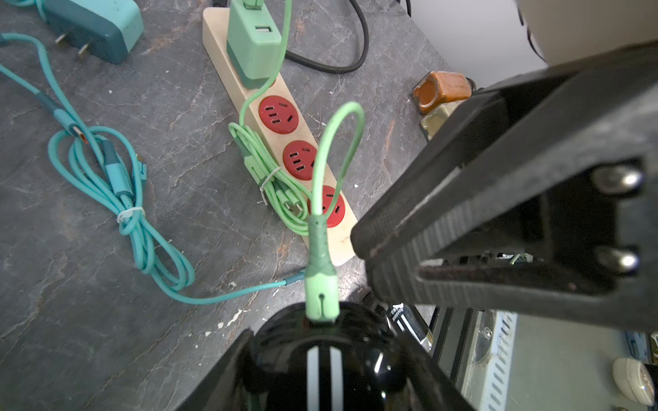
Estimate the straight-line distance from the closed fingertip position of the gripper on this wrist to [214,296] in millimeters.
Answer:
118

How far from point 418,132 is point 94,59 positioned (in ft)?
1.192

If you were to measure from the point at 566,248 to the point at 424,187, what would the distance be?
0.046m

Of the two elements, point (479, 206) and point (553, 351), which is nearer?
point (479, 206)

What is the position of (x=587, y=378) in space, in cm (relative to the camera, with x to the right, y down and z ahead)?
(41.3, 25.2, 36.2)

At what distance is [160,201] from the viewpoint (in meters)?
0.176

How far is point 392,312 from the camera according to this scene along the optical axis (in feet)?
0.671

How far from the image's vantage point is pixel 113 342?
145 millimetres

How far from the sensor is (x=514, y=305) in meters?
0.070

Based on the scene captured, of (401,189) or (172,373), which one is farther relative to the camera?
(172,373)

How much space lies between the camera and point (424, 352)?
7.0 centimetres

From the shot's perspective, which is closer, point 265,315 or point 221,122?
point 265,315

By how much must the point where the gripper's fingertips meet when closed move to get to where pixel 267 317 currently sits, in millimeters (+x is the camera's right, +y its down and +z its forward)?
(-49, 34, 92)

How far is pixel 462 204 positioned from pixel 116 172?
20.0 cm

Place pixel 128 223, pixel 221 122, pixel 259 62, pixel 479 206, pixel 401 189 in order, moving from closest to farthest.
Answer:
pixel 479 206 → pixel 401 189 → pixel 128 223 → pixel 259 62 → pixel 221 122

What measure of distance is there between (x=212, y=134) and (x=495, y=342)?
15.57 inches

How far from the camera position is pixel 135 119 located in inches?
7.28

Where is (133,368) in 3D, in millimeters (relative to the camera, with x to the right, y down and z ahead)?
(-123, 95, 145)

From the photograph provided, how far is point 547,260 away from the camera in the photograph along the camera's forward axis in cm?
7.9

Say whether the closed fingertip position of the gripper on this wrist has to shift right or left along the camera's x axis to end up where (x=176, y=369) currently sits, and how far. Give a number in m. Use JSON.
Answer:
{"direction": "left", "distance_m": 0.101}

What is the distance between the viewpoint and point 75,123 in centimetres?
14.5

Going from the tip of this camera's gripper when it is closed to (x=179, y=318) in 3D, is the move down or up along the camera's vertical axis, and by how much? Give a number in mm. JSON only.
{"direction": "down", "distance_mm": 23}

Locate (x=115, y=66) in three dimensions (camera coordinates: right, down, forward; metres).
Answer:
(-0.174, -0.109, 0.189)

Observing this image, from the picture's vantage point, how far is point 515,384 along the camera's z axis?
0.286 meters

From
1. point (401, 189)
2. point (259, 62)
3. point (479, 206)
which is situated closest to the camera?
point (479, 206)

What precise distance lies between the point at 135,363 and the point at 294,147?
0.182 m

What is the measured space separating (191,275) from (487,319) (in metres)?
0.341
